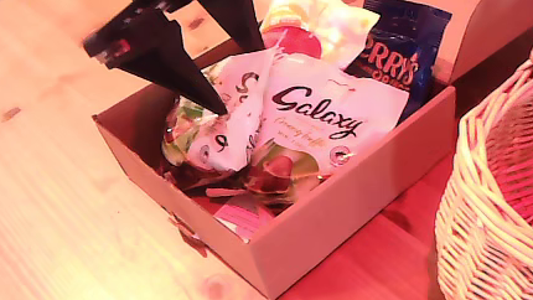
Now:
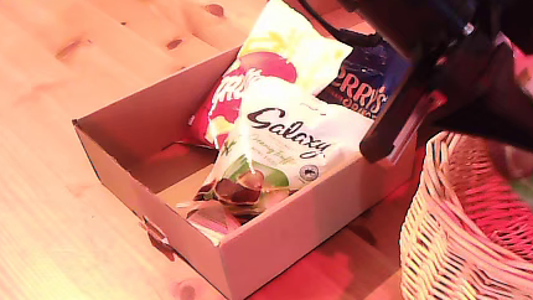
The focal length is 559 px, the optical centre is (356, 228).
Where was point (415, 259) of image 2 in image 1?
[452, 252]
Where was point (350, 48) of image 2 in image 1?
[377, 16]
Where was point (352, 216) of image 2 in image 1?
[386, 201]
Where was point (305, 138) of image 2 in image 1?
[334, 117]
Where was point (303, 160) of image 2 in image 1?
[333, 141]
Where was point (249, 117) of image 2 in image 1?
[274, 99]
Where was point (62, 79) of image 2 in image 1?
[86, 69]
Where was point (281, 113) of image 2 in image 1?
[308, 91]
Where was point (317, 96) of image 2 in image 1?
[345, 70]
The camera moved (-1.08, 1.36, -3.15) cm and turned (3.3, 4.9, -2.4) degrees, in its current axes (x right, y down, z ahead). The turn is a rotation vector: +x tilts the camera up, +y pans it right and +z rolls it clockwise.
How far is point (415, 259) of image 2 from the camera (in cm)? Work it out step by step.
Same point in image 1: (452, 252)
Lens distortion: small
With the camera's turn undone = (452, 252) rotated by (-3.3, -4.9, 2.4) degrees = (402, 287)
Parallax in y = 287 - 259 = 28 px
Pixels from centre = 287 - 228 = 59 px
Depth = (focal length · move down - pixels from centre · move ahead) / parallax = (559 · 1.36 - 59 · (-3.15)) / 28 = (760.24 - (-185.85)) / 28 = 946.09 / 28 = 33.8 cm
